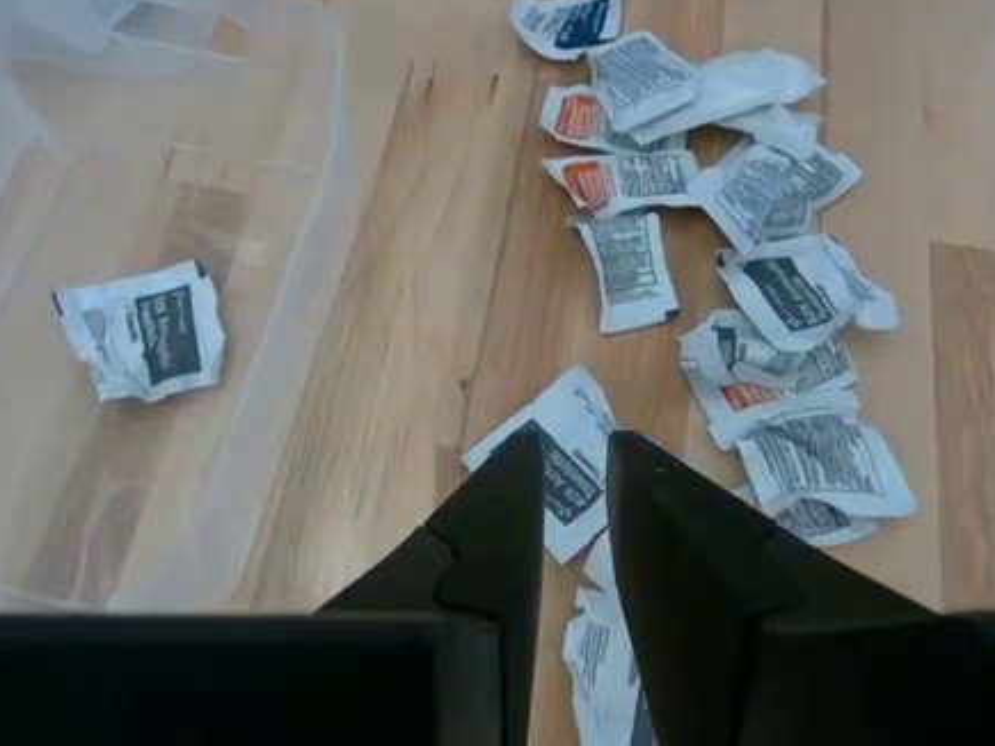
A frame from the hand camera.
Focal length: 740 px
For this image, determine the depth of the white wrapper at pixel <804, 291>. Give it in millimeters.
~266 millimeters
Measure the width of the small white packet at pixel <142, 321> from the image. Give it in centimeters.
~5.0 centimeters
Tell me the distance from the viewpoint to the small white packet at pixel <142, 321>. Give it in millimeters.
~261 millimeters
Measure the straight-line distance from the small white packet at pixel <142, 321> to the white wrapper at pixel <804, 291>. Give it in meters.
~0.236 meters
